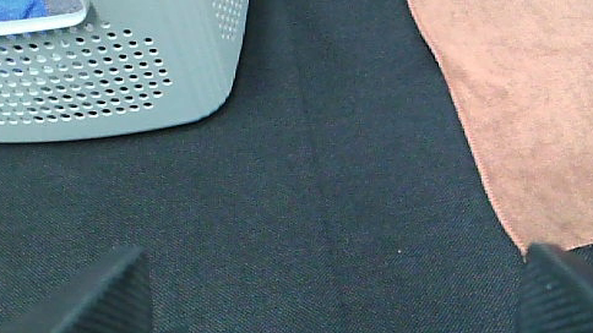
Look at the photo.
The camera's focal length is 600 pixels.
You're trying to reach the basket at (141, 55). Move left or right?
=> Left
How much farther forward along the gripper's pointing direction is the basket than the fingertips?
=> Roughly 30.8 cm
